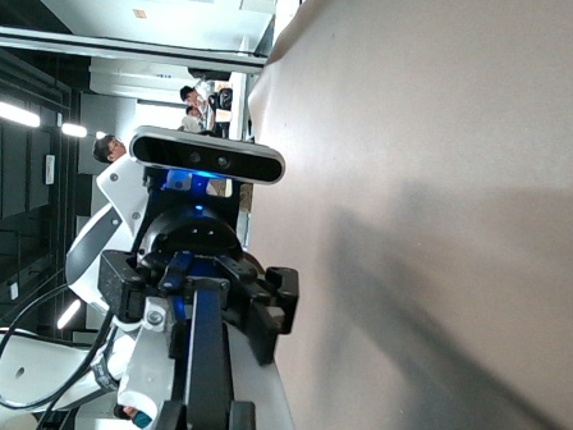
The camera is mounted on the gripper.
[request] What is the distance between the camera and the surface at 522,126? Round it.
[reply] Approx. 27 cm
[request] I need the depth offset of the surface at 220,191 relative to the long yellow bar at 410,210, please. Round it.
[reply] Not in frame
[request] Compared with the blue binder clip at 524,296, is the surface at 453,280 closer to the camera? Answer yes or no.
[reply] No blue binder clip visible
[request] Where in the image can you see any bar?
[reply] 207,351
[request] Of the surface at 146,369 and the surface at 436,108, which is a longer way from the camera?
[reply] The surface at 436,108
